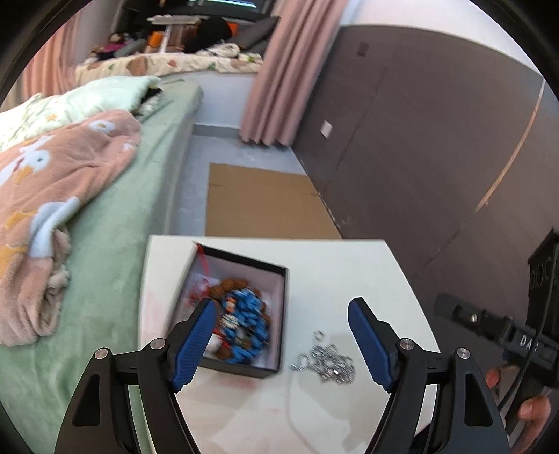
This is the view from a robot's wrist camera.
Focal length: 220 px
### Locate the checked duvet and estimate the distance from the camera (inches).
No checked duvet in view, so I can't say.

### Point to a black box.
column 274, row 317

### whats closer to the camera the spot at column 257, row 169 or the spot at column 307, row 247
the spot at column 307, row 247

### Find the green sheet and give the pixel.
column 140, row 217

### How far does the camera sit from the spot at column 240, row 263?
about 9.1 inches

